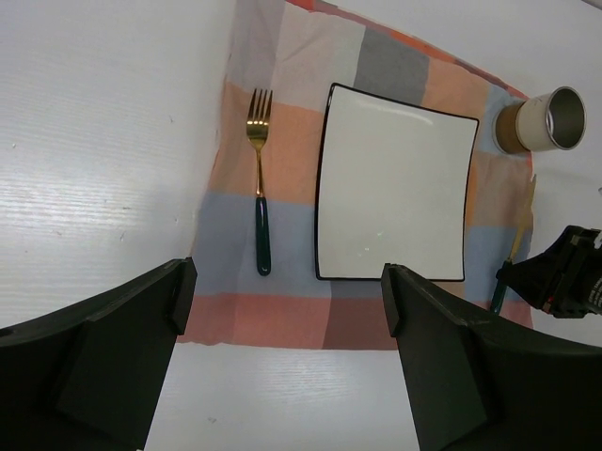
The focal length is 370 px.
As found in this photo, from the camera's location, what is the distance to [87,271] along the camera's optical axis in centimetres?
33.6

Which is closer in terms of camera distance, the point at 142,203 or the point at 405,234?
the point at 142,203

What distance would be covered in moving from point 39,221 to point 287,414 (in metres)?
0.319

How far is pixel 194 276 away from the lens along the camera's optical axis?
0.168 meters

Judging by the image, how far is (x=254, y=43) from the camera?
349 mm

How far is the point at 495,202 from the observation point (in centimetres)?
50.5

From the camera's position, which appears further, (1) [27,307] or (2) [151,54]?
(2) [151,54]

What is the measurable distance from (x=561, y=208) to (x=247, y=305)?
517mm

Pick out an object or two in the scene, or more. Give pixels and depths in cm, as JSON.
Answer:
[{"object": "cup", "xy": [541, 121], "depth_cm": 44.5}]

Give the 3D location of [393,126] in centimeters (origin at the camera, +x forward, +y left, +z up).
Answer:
(43.3, -10.9, 12.0)

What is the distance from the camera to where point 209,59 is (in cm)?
37.0

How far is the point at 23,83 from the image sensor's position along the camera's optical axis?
312 millimetres

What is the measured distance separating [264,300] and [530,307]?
0.388m

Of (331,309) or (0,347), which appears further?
(331,309)

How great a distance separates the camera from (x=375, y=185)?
43.1 centimetres

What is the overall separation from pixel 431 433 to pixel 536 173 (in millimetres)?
571

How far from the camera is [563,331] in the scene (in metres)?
0.591

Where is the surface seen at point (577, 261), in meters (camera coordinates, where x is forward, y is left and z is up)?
(0.374, -0.282, -0.034)
